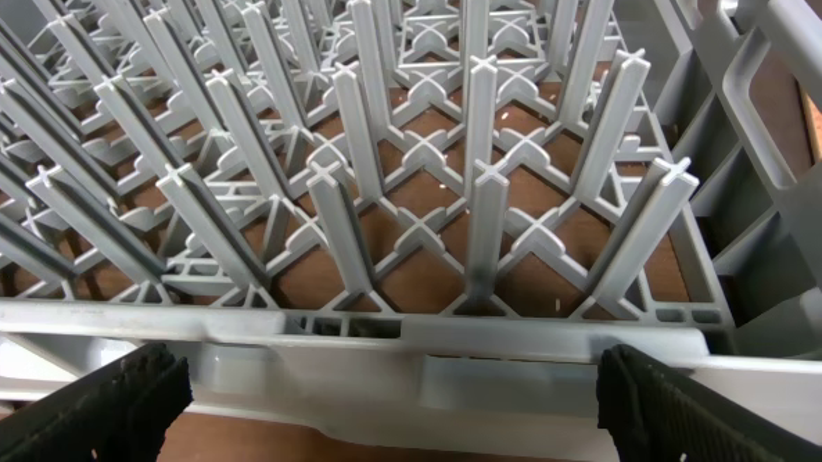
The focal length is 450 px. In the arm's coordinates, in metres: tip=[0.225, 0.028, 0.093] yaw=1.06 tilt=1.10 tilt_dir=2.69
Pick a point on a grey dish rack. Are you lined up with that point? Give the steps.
Grey dish rack: at (420, 171)
Going straight down, the gripper lands at: (392, 411)
Offset right in the image ≈ 0.012 m
Offset up in the image ≈ 0.138 m
Image right, in the arm's axes = (cos(yaw), sin(yaw)) = (cos(1.06), sin(1.06)) = (0.489, 0.872)
Image up, in the arm's axes = (-sin(yaw), cos(yaw)) = (-0.872, 0.489)
Move = offset right × image right + offset up × image up = 0.012 × (0.489, 0.872) + 0.138 × (-0.872, 0.489) = (-0.114, 0.078) m
Target = tip + move = (0.225, 0.028) + (-0.114, 0.078) = (0.111, 0.106) m
Distance to move = √((-0.114)² + 0.078²) = 0.138 m
Lined up (within 0.02 m)? 0.138 ≥ 0.02, so no
